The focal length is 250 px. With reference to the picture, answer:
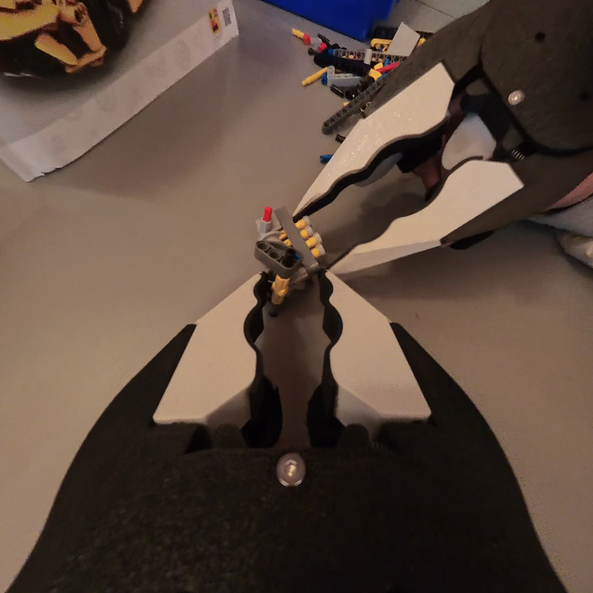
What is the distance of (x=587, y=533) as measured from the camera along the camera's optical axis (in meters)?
0.142

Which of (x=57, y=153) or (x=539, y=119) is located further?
(x=57, y=153)

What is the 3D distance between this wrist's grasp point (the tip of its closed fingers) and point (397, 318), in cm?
8.1

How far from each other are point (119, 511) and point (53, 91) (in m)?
0.238

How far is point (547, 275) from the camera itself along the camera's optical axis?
0.692 feet

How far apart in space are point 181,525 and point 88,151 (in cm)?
25.2

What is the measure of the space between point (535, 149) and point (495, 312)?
0.117 metres

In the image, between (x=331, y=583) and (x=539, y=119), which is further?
(x=539, y=119)

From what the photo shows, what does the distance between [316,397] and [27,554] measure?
144 mm

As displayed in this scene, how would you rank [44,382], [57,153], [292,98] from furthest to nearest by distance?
[292,98] → [57,153] → [44,382]

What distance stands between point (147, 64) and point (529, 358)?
0.375 meters

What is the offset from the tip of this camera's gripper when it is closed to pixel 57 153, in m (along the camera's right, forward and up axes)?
(-0.167, 0.021, 0.086)

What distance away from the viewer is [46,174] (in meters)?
0.177

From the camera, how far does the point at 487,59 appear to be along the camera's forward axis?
11.0 centimetres

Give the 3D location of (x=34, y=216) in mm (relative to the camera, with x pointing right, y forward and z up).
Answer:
(-173, 164, 53)

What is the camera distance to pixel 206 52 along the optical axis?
0.252m

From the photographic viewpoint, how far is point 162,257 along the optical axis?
0.548 feet

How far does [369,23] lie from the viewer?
11.66 inches

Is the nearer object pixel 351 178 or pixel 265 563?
pixel 265 563

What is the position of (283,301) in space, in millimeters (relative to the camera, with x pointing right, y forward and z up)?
(-8, 168, -3)

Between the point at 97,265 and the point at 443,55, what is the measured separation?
22.2 cm

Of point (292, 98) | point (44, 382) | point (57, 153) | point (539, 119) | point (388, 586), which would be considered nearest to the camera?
point (388, 586)

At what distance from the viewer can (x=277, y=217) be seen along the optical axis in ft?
0.471

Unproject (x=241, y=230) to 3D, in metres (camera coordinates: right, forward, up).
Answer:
(-0.040, 0.184, 0.049)

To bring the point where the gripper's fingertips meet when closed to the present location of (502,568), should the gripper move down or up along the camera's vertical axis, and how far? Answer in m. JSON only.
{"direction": "down", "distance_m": 0.057}

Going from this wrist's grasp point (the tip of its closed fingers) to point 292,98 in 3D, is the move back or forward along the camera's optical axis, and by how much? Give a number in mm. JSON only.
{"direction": "forward", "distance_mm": 97}

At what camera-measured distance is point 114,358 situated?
14.0cm
